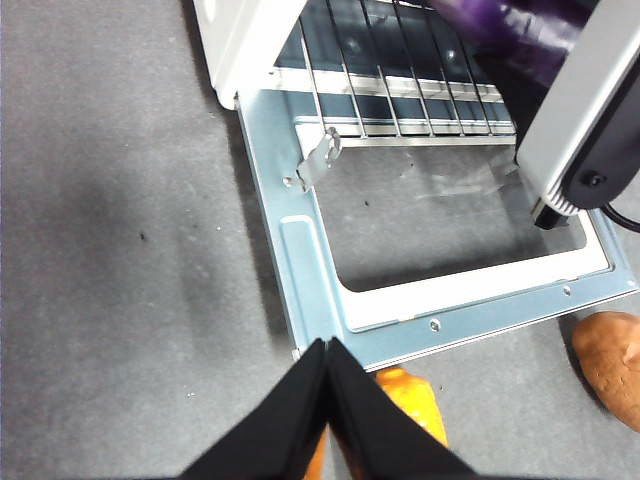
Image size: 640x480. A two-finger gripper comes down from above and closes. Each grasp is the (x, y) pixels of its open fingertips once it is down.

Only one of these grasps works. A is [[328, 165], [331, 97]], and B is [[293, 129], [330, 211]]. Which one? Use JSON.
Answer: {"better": "B", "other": "finger_hits_object"}

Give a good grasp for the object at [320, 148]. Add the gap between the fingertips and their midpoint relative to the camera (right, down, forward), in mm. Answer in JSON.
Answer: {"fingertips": [[289, 174], [333, 165]], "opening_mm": 29, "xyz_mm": [-8, -38, 246]}

